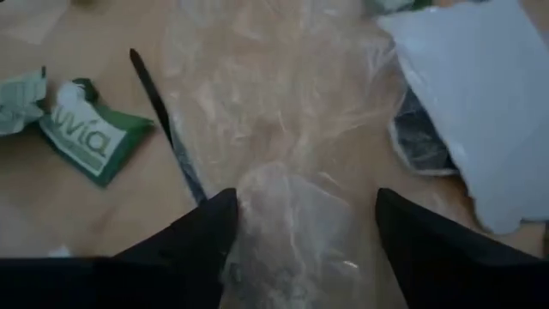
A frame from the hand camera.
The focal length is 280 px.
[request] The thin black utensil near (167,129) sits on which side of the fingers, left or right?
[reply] Horizontally, the thin black utensil near (167,129) is offset from the gripper to the left.
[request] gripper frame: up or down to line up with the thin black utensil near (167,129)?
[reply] In the gripper's own frame, pointing straight at the thin black utensil near (167,129) requires the gripper to move up.
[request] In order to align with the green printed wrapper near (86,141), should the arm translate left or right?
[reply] To reach the green printed wrapper near (86,141), the hand has to go left.
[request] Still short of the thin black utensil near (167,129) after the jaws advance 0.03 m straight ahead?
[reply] No
